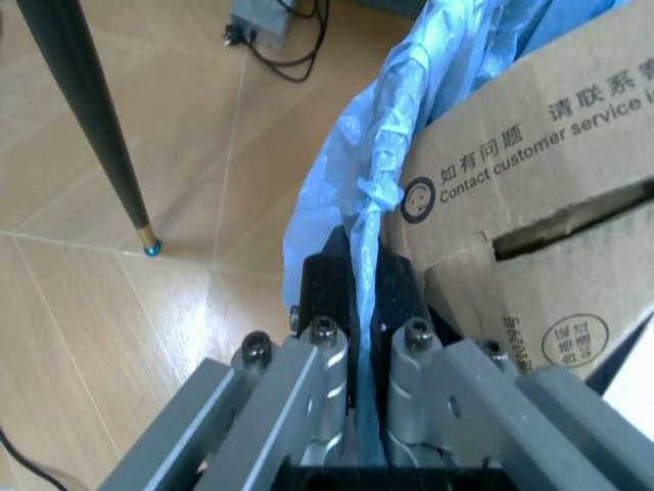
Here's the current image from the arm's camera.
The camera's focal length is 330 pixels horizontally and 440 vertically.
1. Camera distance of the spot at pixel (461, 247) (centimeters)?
about 12.3 cm
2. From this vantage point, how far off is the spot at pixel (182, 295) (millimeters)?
about 673 mm
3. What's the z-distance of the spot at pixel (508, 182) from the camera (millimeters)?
about 115 mm
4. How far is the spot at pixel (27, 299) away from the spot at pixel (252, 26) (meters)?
about 0.641 m
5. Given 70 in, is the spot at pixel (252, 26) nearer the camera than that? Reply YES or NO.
YES
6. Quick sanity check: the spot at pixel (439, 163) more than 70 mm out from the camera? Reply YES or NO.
YES
